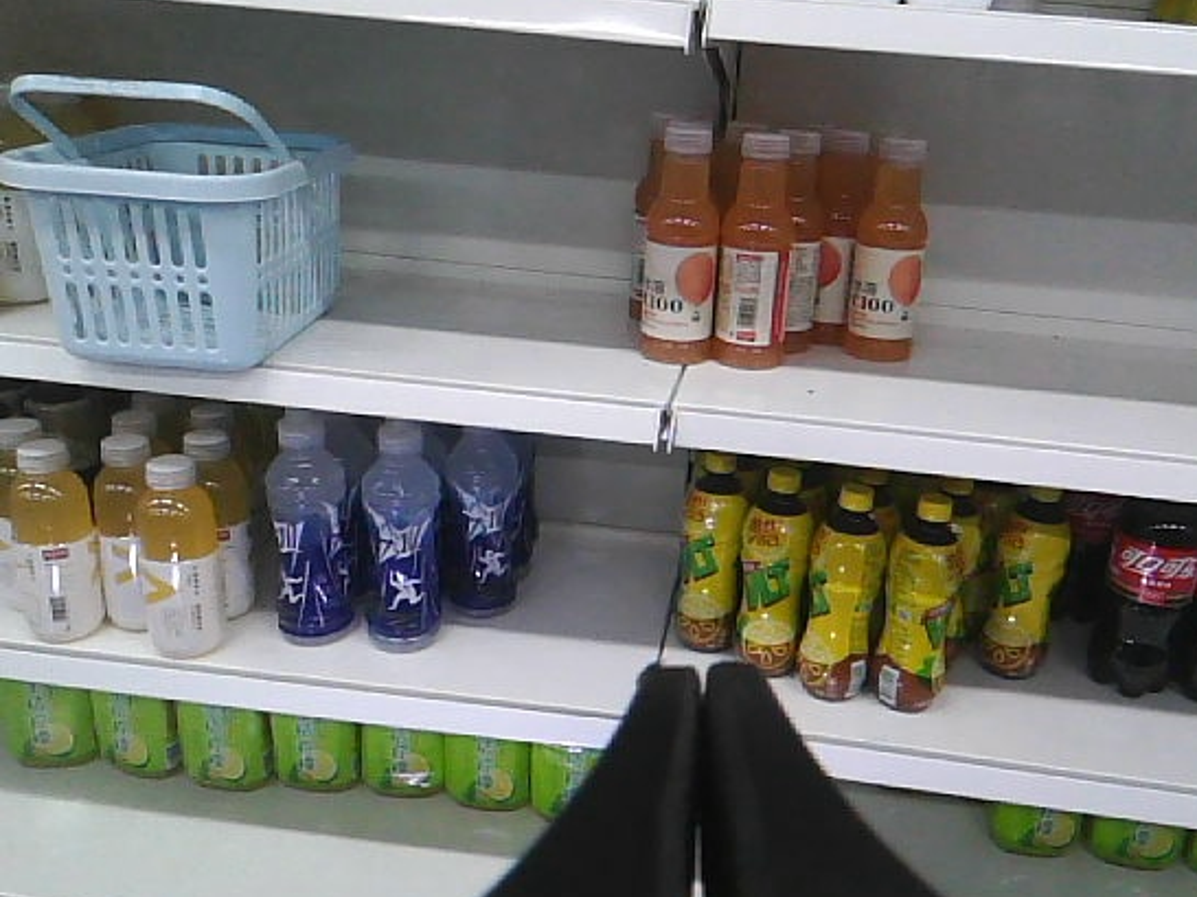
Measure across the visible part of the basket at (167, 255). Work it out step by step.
Physical size: about 21.1 cm
Endpoints: (158, 365), (182, 83)
Size in the image = sqrt((182 - 158)^2 + (365 - 83)^2) = 283 px
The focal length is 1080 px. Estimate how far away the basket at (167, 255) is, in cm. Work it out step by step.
Depth = focal length * physical size / size in the image = 1080 * 21.1 / 283 = 80.5 cm
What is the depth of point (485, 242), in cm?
117.0
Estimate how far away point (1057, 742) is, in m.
0.979
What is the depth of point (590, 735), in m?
0.978
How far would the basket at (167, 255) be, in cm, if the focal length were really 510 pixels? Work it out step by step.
Depth = focal length * physical size / size in the image = 510 * 21.1 / 283 = 38.0 cm
